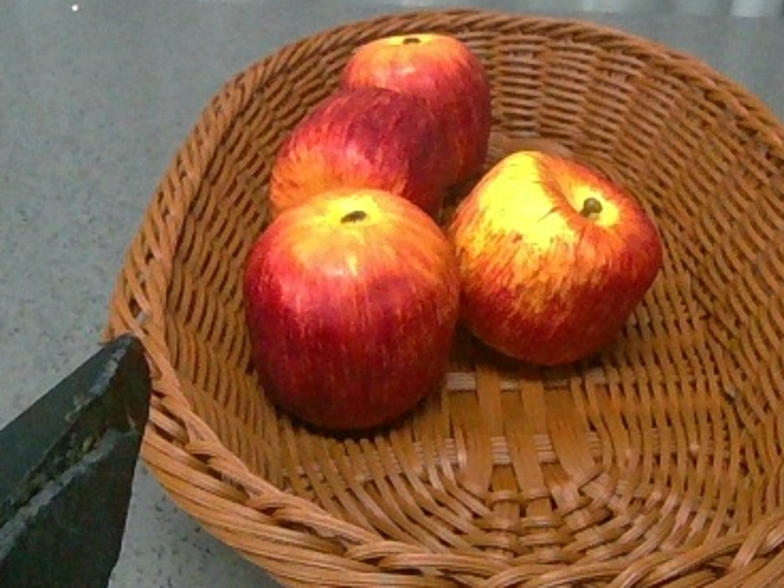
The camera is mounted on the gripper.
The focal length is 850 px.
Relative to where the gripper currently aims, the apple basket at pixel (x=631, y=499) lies fifty-four millimetres right and one hundred thirty-four millimetres down.
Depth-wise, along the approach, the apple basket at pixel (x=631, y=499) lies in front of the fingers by eighty-six millimetres.
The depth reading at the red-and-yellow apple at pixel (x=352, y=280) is two hundred thirty-eight millimetres.
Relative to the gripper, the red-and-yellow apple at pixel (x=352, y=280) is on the left.
